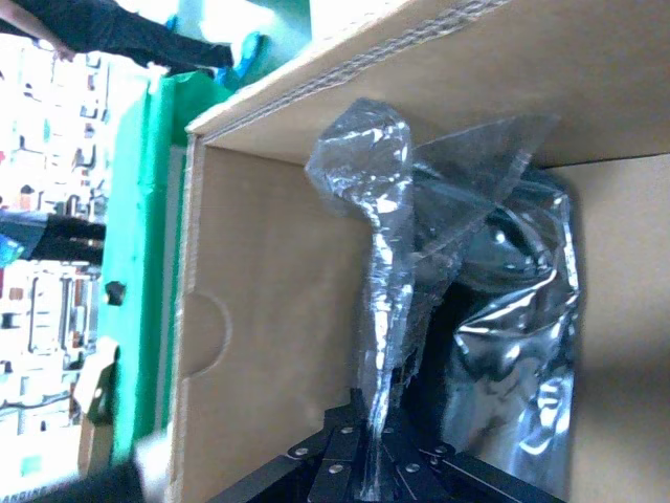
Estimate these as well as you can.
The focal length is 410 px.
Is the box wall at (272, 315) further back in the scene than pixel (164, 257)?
no
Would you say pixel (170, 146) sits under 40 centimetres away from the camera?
no
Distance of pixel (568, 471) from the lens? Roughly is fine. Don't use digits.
twenty-one centimetres
